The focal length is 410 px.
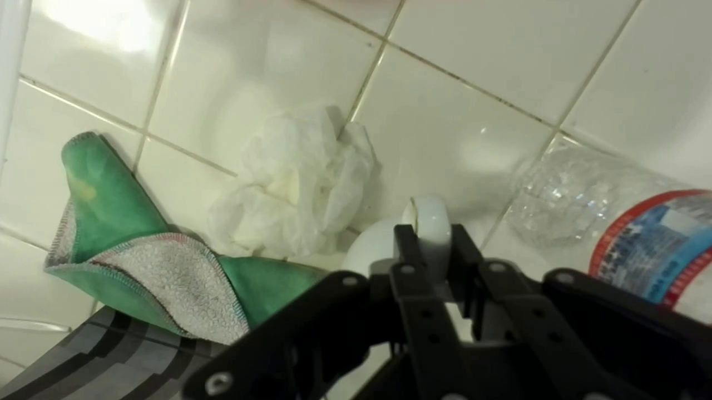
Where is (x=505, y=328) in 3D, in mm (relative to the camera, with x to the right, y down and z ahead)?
(37, 31, 102)

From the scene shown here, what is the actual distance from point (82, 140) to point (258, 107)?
0.360ft

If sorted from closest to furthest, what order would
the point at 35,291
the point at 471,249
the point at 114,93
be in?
the point at 471,249 < the point at 114,93 < the point at 35,291

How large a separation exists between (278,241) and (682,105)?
0.789ft

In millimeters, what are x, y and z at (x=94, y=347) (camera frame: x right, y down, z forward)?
(-159, 87, 246)

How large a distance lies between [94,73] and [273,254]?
0.155 meters

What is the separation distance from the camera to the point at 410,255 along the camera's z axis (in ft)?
0.459

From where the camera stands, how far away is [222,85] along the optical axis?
0.798 ft

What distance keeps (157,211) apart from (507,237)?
9.00 inches

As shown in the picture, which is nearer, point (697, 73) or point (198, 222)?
point (697, 73)

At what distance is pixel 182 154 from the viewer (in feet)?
0.851

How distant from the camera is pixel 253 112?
247 millimetres

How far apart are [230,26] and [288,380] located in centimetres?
20.9

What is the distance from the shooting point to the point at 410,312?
99 millimetres

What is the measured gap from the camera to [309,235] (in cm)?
23.8

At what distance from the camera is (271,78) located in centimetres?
23.9

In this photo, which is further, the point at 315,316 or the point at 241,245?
the point at 241,245

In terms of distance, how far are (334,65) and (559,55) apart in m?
0.124

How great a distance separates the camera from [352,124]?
0.242m

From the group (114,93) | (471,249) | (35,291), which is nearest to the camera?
(471,249)

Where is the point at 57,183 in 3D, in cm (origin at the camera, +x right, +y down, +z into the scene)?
(-20.2, -1.3, 27.4)

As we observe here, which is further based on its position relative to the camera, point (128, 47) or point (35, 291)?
point (35, 291)

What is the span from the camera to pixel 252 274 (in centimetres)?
27.0
